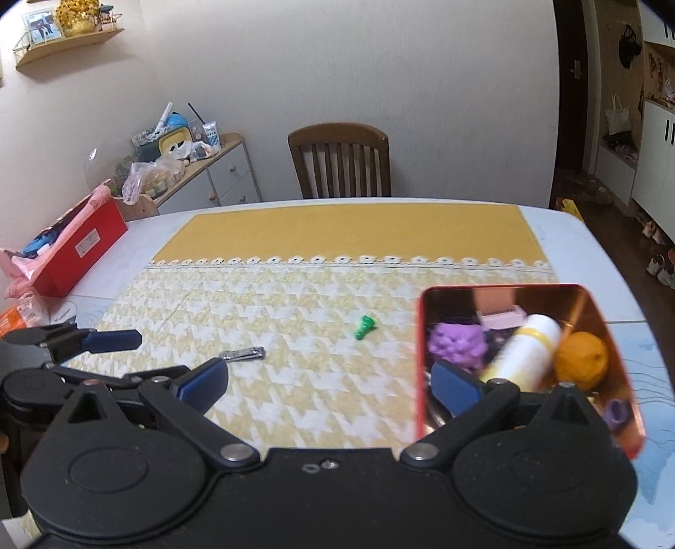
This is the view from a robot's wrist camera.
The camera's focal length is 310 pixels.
Distance (point (197, 149), point (563, 168)) (cm): 299.9
camera range to point (571, 329) (cm): 26.4
dist point (391, 36) to point (571, 329) (cm): 108.1
depth to point (487, 223) (cm): 45.1
range point (310, 53) to point (167, 83) (cm): 66.6
point (310, 53) z distance from camera (cm): 91.8
